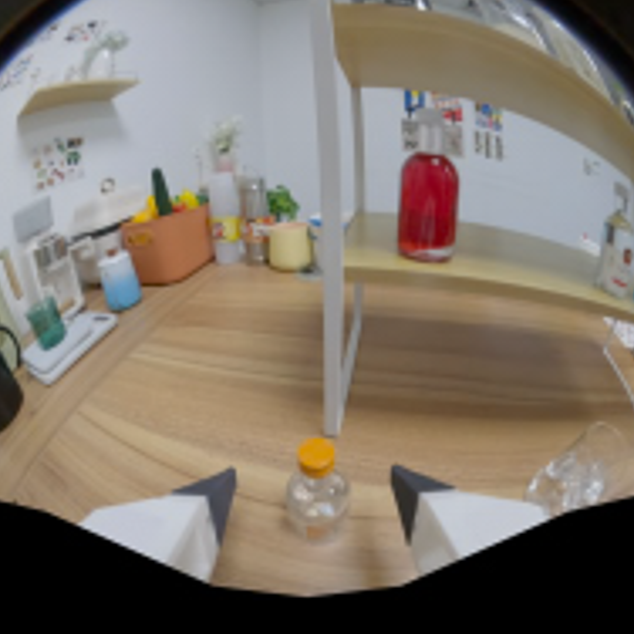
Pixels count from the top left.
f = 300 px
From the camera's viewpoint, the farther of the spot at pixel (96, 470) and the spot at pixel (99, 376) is the spot at pixel (99, 376).
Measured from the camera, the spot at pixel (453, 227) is seventeen centimetres away.
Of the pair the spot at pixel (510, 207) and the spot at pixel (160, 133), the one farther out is the spot at pixel (510, 207).
